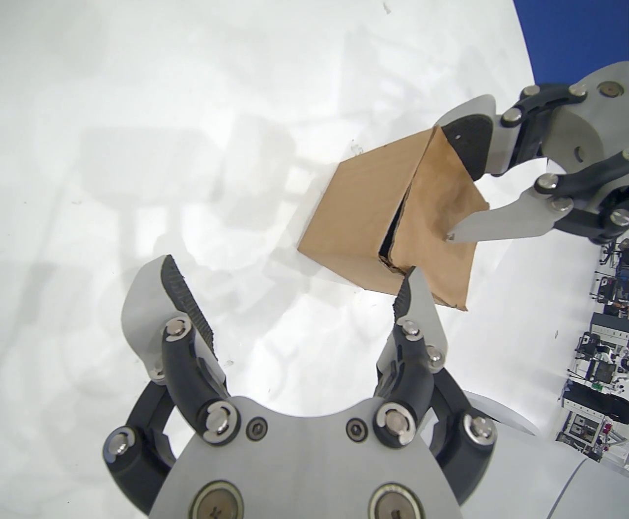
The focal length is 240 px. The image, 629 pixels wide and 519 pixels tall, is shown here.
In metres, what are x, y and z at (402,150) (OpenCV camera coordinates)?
(0.054, -0.065, 0.129)

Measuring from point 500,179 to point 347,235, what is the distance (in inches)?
13.17

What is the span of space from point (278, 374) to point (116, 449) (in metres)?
0.134

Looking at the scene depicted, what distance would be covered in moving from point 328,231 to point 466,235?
0.253 ft

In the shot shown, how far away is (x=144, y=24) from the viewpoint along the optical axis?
4.46 inches

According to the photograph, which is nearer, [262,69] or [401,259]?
[401,259]

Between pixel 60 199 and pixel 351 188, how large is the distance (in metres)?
0.160

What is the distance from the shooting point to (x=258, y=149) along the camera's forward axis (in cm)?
15.4

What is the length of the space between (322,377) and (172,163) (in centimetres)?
19.9

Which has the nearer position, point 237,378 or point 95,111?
point 95,111

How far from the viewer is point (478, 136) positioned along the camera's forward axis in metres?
0.128

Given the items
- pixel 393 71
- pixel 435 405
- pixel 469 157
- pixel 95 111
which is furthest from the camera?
pixel 393 71

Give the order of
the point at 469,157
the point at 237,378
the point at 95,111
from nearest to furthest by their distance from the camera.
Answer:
the point at 95,111
the point at 469,157
the point at 237,378

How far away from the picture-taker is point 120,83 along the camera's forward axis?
11.4 cm

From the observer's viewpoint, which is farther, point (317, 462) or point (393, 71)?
point (393, 71)

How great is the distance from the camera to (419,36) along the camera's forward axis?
0.691 feet

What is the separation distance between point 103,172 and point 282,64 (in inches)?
5.15

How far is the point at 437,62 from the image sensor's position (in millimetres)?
227

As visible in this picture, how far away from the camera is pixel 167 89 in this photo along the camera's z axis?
124mm

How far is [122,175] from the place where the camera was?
12.1 centimetres

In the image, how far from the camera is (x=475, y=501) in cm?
27.1

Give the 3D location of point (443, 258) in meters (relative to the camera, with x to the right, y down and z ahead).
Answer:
(0.080, -0.004, 0.134)

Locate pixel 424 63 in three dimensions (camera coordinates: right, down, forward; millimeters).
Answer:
(118, -200, 219)
